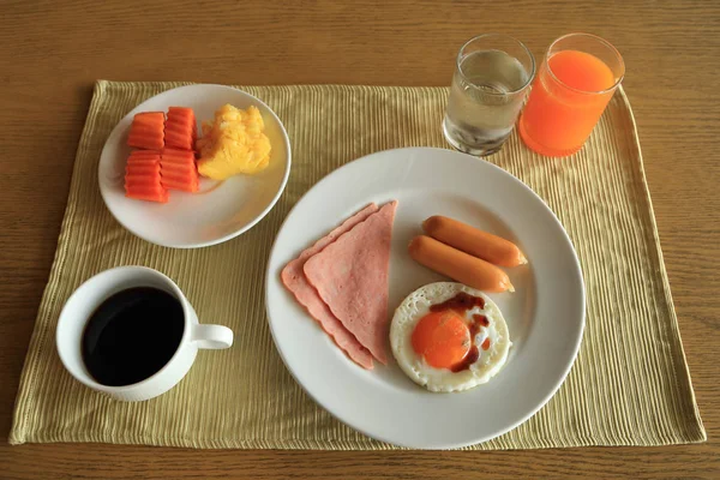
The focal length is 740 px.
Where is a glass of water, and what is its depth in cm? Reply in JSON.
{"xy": [487, 93], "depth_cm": 56.6}
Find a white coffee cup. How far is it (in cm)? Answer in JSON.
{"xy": [111, 288], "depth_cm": 51.4}
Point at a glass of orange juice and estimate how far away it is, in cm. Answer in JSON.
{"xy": [570, 94], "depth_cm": 57.6}
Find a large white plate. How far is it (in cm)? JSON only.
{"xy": [523, 309], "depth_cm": 54.9}
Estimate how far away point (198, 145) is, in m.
0.587
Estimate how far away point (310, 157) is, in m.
0.624
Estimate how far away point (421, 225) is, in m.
0.580
